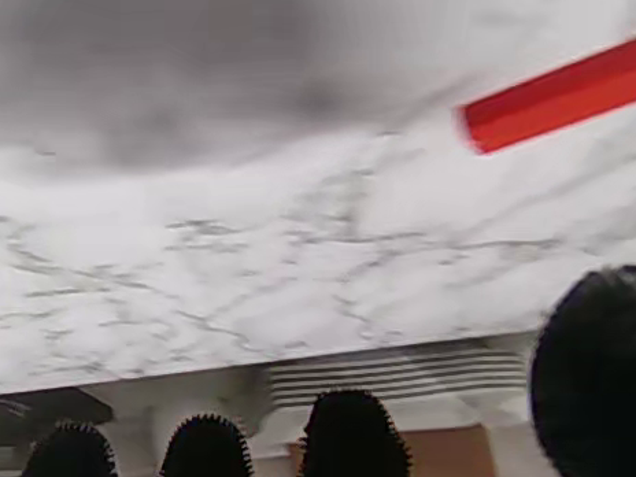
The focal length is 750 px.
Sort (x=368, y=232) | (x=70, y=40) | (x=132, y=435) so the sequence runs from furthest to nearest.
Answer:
1. (x=132, y=435)
2. (x=368, y=232)
3. (x=70, y=40)

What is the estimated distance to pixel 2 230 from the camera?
0.649ft

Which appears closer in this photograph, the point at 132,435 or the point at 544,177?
the point at 544,177

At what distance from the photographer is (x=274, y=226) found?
248 mm

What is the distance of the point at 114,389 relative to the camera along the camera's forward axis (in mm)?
538

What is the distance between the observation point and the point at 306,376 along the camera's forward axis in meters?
0.588

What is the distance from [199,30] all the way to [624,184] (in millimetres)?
196

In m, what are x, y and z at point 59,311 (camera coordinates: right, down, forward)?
(-0.106, 0.030, 0.294)

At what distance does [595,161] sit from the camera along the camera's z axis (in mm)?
253

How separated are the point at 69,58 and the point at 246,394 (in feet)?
1.515

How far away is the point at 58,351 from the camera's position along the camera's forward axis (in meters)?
0.365

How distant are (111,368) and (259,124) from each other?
1.000 feet

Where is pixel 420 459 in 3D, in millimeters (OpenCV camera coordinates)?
(78, 173, 590)

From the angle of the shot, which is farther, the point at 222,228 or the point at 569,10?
the point at 222,228

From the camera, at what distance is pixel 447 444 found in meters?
0.604

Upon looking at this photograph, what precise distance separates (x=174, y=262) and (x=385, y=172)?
0.083m

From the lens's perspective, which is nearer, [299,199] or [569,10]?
[569,10]

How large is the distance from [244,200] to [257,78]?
0.223ft

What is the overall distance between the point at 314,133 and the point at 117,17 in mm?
71

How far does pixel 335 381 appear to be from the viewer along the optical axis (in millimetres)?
592

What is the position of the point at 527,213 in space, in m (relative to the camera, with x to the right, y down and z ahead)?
(0.075, -0.008, 0.298)

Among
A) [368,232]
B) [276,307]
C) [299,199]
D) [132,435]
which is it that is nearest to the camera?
[299,199]

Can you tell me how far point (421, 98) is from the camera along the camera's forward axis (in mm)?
182
